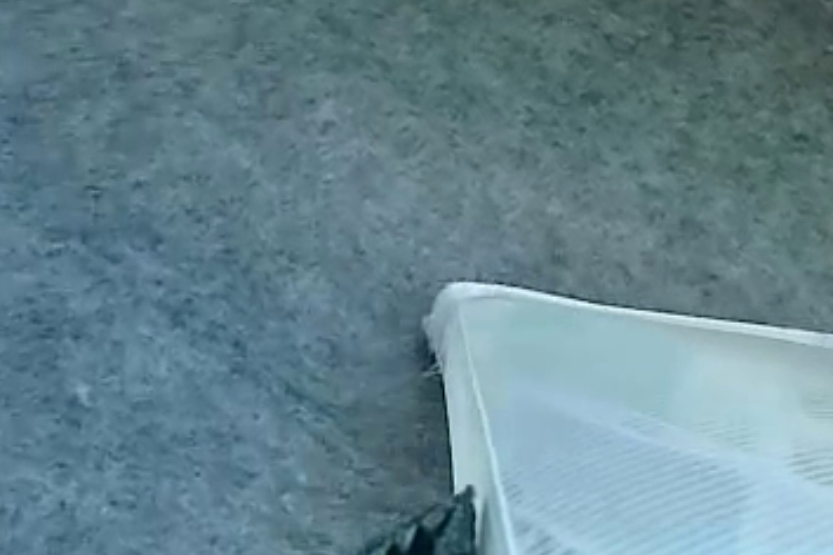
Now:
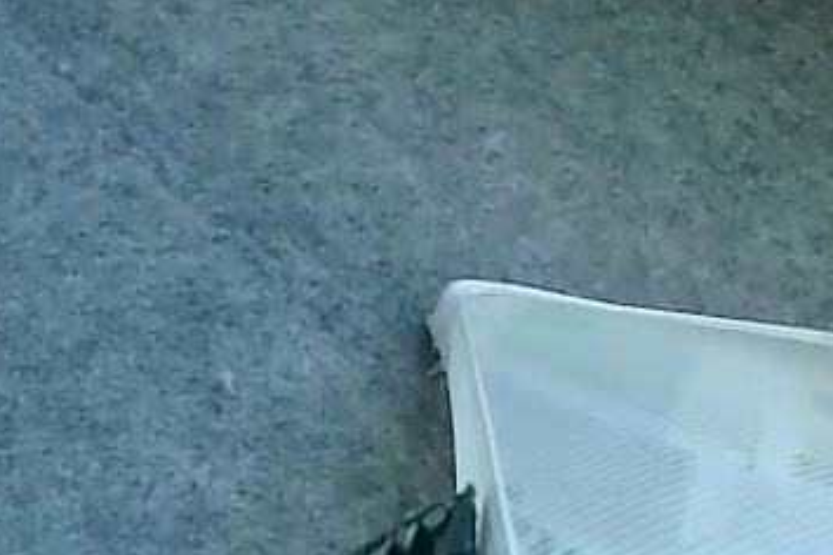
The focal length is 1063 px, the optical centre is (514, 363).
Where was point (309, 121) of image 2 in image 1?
[130, 119]
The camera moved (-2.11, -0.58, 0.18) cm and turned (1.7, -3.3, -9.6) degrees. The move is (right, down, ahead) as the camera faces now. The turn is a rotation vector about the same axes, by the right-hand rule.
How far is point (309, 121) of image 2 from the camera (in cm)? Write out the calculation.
Same point in image 1: (130, 119)
Lens distortion: small
Without the rotation = (130, 119) rotated by (-1.7, 3.3, 9.6) degrees = (242, 102)
Disparity in x = 242 - 309 = -67 px
Pixels from centre = 242 - 514 = -272 px
Depth = (focal length * move right - pixels from centre * move ahead) / disparity = (1063 * (-2.11) - (-272) * 0.18) / (-67) = (-2242.93 - (-48.96)) / (-67) = -2193.97 / (-67) = 32.7 cm
